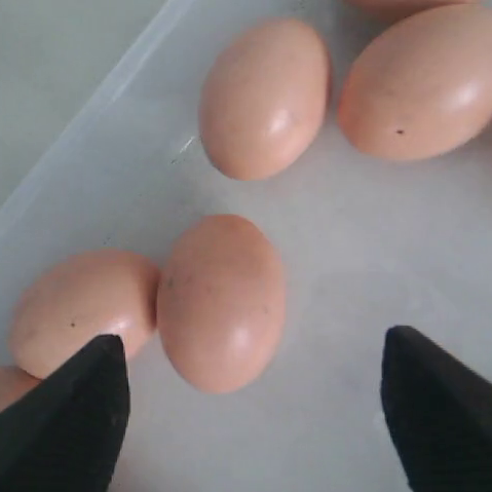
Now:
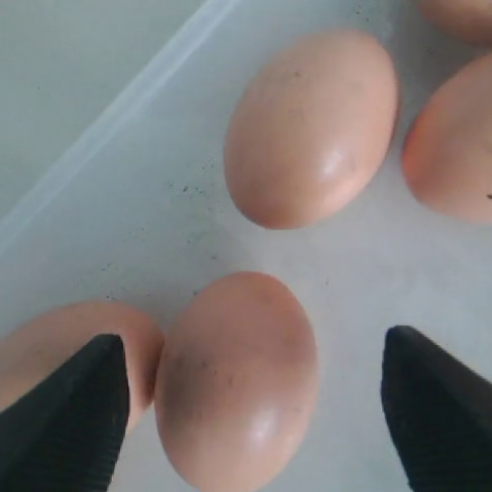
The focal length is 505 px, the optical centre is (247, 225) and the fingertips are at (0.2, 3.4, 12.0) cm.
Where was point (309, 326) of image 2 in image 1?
[274, 251]
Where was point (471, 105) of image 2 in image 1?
[379, 64]
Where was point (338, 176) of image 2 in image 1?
[286, 130]
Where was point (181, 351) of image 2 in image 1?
[173, 281]
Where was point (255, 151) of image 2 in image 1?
[219, 115]
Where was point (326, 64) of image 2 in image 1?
[267, 43]
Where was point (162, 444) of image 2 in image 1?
[167, 356]
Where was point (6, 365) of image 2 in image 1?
[38, 301]
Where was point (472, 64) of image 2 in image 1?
[379, 35]
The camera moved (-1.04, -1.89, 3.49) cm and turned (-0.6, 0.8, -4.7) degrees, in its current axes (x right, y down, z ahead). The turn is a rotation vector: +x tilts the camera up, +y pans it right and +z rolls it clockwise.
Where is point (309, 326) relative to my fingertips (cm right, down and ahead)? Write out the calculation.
Same point in image 1: (274, 251)
Lens distortion: small
Corrected for the turn = (274, 251) rotated by (0.6, -0.8, 4.7) degrees = (265, 248)
Disparity in y = 248 - 326 = -78 px
Pixels from centre = 248 - 225 = 23 px
Depth = (focal length * move down - pixels from centre * move ahead) / disparity = (505 * (-1.89) - 23 * 3.49) / (-78) = (-954.45 - 80.27) / (-78) = -1034.72 / (-78) = 13.3 cm
Right of the camera = (x - centre x) * depth / focal length = (309 - 247) * 13.3 / 505 = 1.6 cm
Down from the camera = (y - centre y) * depth / focal length = (326 - 225) * 13.3 / 505 = 2.7 cm
Offset = (right, down, depth) - fingertips = (1.6, 2.7, 13.3) - (0.2, 3.4, 12.0) = (1.4, -0.7, 1.3) cm
Is that point where the fingertips would close? maybe
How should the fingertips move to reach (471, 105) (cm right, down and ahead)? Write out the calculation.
Same point in image 1: (379, 64)
Lens distortion: small
Corrected for the turn = (379, 64) rotated by (0.6, -0.8, 4.7) degrees = (385, 70)
Disparity in x = 385 - 471 = -86 px
Pixels from centre = 385 - 247 = 138 px
Depth = (focal length * move right - pixels from centre * move ahead) / disparity = (505 * (-1.04) - 138 * 3.49) / (-86) = (-525.2 - 481.62) / (-86) = -1006.82 / (-86) = 11.7 cm
Right of the camera = (x - centre x) * depth / focal length = (471 - 247) * 11.7 / 505 = 5.2 cm
Down from the camera = (y - centre y) * depth / focal length = (105 - 225) * 11.7 / 505 = -2.8 cm
Offset = (right, down, depth) - fingertips = (5.2, -2.8, 11.7) - (0.2, 3.4, 12.0) = (5.0, -6.2, -0.3) cm
Is that point where the fingertips would close? no
